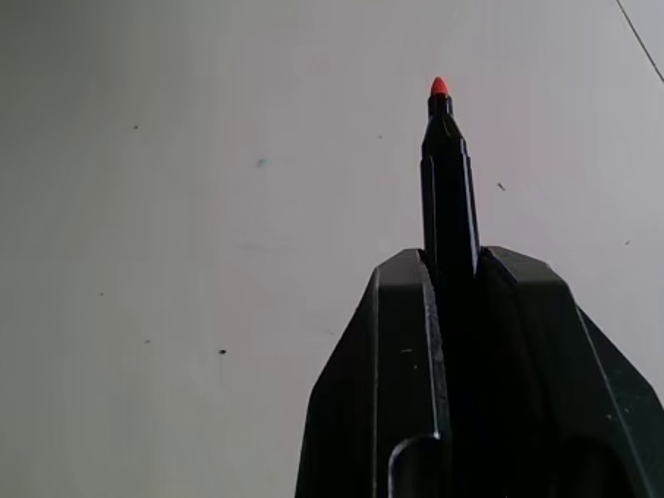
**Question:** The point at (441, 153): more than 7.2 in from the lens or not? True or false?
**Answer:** False.

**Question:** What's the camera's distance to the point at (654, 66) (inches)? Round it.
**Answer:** 12 in.

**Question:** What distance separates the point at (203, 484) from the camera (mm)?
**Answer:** 182 mm.

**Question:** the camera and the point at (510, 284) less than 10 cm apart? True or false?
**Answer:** True.

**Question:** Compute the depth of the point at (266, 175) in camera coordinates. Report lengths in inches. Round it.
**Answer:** 10 in.

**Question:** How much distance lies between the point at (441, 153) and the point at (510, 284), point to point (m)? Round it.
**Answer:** 0.04 m.

